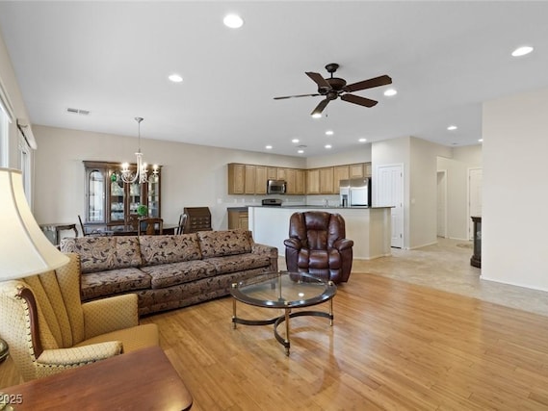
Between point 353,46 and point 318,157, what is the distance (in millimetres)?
6800

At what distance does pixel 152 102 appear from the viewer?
416 cm

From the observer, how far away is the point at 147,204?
6231mm

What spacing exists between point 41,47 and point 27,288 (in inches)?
103

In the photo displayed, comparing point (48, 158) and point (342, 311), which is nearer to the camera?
point (342, 311)

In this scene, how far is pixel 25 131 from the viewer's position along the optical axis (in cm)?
373

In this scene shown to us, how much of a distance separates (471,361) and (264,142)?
5.96 m

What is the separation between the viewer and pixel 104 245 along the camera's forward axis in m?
3.19

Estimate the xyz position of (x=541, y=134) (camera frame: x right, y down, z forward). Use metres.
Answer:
(3.56, -0.95, 3.71)

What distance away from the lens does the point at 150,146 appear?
6.55 meters

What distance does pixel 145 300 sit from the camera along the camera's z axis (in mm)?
2944

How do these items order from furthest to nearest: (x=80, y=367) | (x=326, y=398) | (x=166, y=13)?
1. (x=166, y=13)
2. (x=326, y=398)
3. (x=80, y=367)

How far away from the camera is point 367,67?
10.0 feet

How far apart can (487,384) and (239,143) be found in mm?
6438

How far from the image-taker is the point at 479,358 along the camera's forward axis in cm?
216

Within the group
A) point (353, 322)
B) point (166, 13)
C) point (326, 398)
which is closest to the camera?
point (326, 398)

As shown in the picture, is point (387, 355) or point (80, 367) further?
point (387, 355)

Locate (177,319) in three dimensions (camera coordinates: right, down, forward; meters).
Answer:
(-1.01, 1.19, 2.96)

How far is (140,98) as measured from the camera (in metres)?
4.01

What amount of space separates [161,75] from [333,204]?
6.86 metres

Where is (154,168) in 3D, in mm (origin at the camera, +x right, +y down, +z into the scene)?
(-2471, -759, 5834)

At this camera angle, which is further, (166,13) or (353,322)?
(353,322)

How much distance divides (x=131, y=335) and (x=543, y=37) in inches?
162
